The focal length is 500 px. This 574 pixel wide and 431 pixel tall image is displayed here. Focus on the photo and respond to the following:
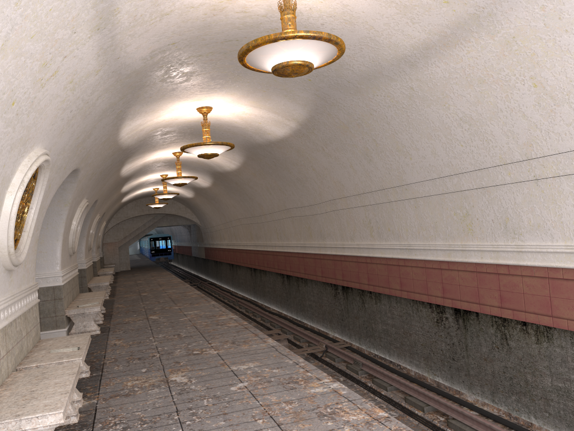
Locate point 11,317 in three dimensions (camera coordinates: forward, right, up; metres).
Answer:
(4.85, -2.69, -1.00)

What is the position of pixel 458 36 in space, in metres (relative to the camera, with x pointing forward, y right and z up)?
(5.05, 1.74, 1.82)

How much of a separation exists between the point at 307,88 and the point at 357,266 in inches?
160

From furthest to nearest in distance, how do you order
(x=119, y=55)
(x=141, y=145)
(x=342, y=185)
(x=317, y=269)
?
(x=317, y=269) > (x=141, y=145) > (x=342, y=185) > (x=119, y=55)

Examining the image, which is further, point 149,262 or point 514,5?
point 149,262

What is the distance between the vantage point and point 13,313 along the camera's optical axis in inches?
196

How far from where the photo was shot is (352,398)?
469 centimetres

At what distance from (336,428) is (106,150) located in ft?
21.8

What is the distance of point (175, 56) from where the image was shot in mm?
6075

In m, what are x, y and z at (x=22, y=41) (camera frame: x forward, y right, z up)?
(3.10, -1.65, 1.08)

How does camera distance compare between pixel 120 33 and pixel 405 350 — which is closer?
pixel 120 33

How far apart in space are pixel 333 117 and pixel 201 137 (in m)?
4.76

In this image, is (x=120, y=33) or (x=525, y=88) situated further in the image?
(x=525, y=88)

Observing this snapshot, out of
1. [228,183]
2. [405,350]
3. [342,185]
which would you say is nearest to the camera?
[405,350]

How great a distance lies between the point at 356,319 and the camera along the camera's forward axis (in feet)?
34.8

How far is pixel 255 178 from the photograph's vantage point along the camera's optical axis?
558 inches

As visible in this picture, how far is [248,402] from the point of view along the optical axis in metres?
4.83

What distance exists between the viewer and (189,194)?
2330 centimetres

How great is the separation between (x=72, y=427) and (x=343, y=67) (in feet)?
17.0

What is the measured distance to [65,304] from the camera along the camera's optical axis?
9.18 metres

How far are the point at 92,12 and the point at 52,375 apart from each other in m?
3.14

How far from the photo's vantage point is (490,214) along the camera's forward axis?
6320 millimetres

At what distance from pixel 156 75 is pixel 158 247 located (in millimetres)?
40374
